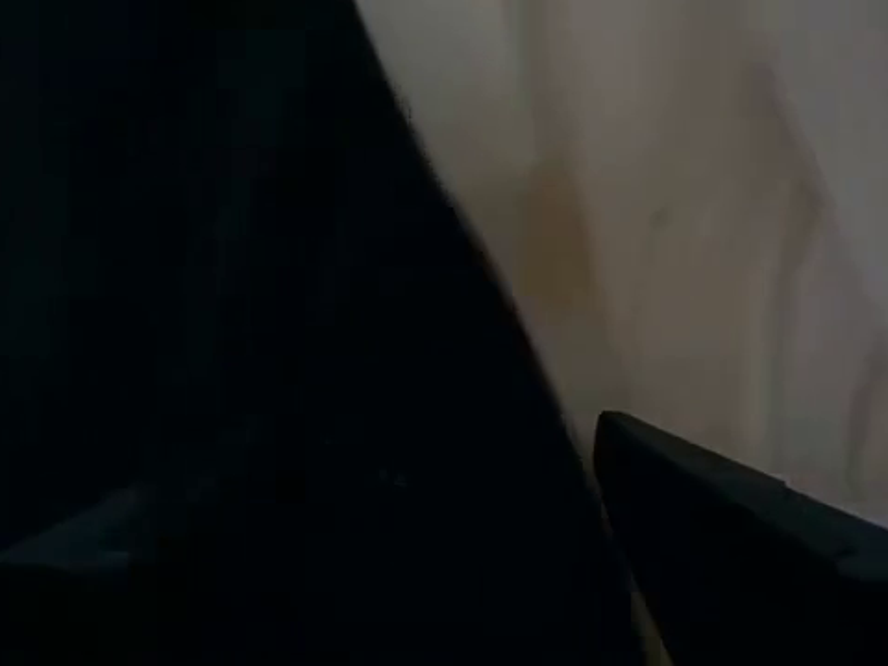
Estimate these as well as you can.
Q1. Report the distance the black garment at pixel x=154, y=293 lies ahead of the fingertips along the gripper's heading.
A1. 45 millimeters in the pointing direction.

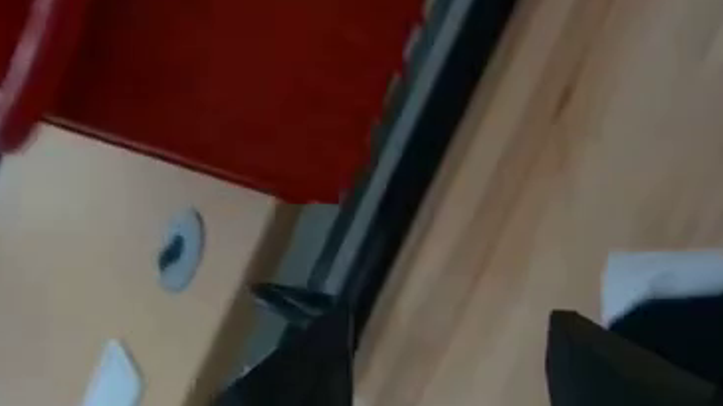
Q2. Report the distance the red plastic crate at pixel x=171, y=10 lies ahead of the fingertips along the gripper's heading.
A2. 220 millimeters in the pointing direction.

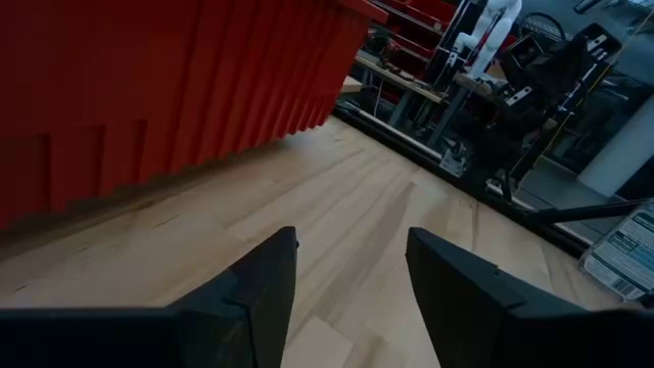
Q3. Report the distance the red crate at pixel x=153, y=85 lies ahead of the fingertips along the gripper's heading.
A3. 159 millimeters in the pointing direction.

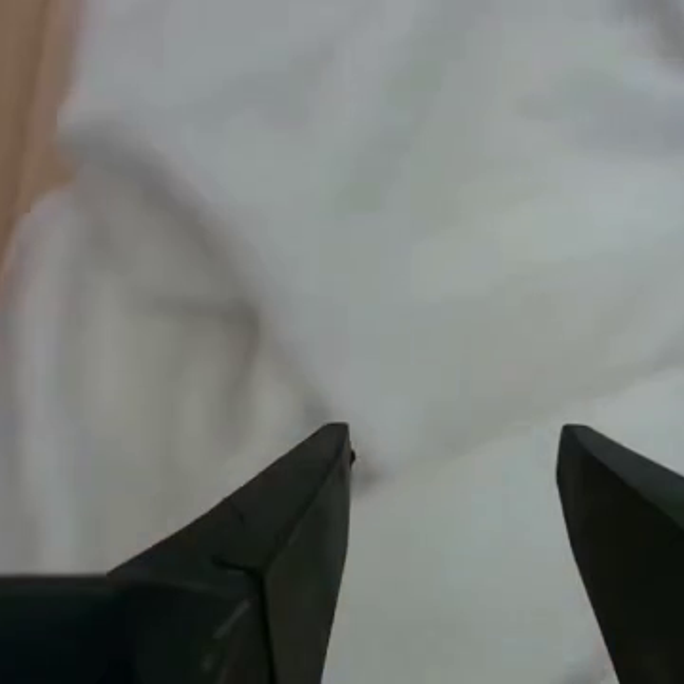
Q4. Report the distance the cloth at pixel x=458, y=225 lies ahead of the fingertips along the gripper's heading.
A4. 173 millimeters in the pointing direction.

